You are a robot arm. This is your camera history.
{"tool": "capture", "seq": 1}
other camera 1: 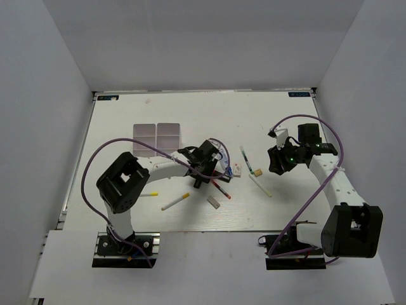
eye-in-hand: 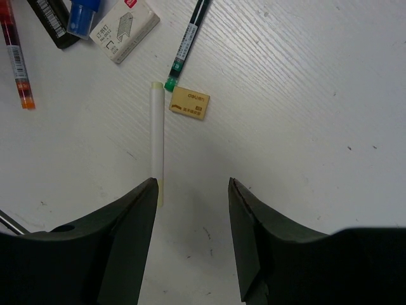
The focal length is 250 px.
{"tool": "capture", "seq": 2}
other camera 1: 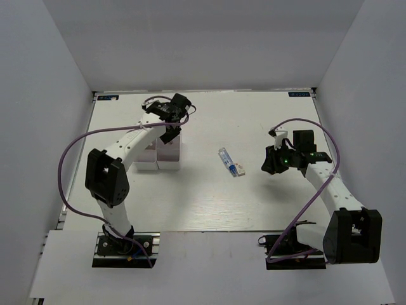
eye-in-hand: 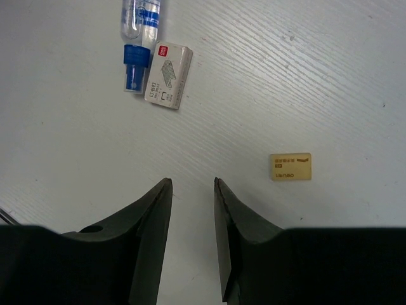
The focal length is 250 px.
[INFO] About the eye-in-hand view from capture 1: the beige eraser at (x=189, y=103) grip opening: 2.2 centimetres
